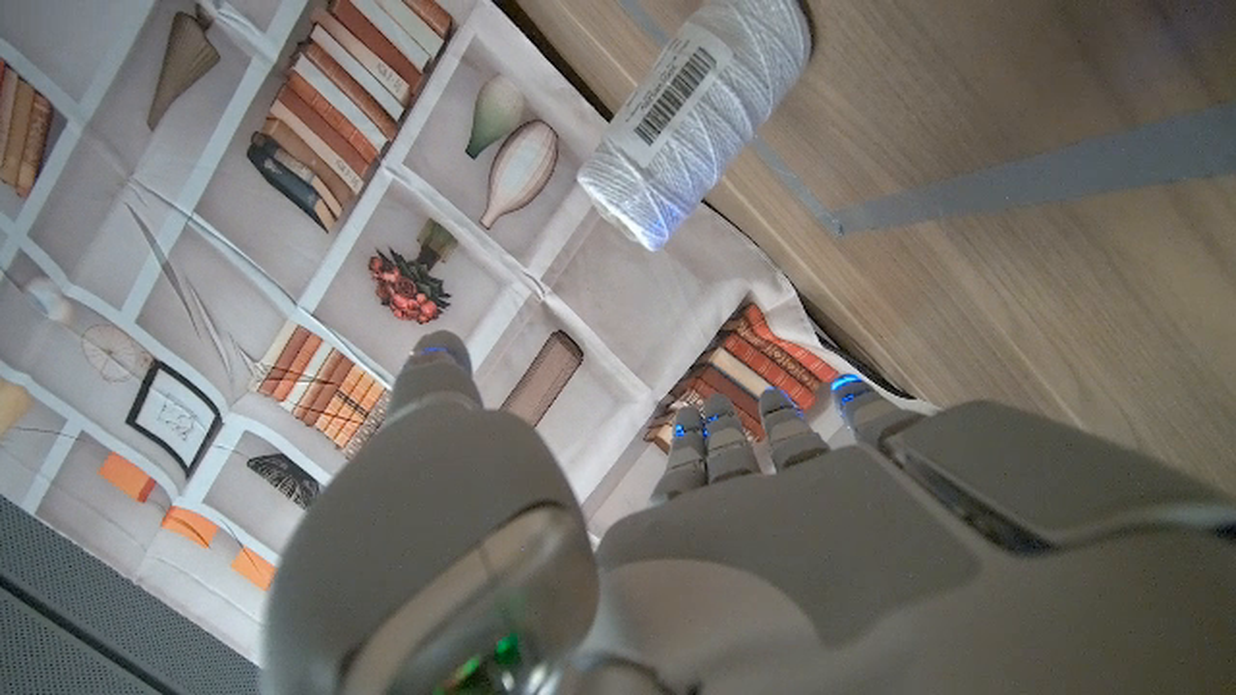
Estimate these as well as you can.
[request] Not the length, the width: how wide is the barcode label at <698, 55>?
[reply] The width of the barcode label at <698, 55> is 21 millimetres.
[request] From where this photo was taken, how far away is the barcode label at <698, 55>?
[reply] The camera is separated from the barcode label at <698, 55> by 164 millimetres.
